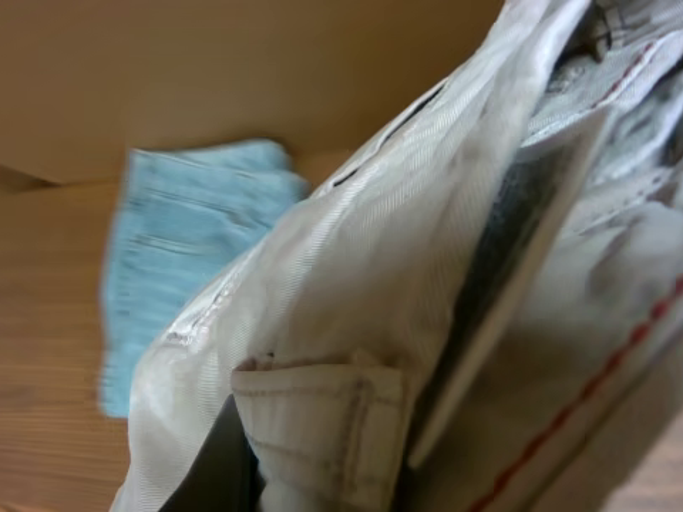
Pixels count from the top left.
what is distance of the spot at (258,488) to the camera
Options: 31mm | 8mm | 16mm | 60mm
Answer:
60mm
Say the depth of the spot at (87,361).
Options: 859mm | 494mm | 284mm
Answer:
494mm
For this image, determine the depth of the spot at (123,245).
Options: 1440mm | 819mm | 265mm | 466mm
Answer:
466mm
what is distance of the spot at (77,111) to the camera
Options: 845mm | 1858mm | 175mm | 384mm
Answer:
384mm
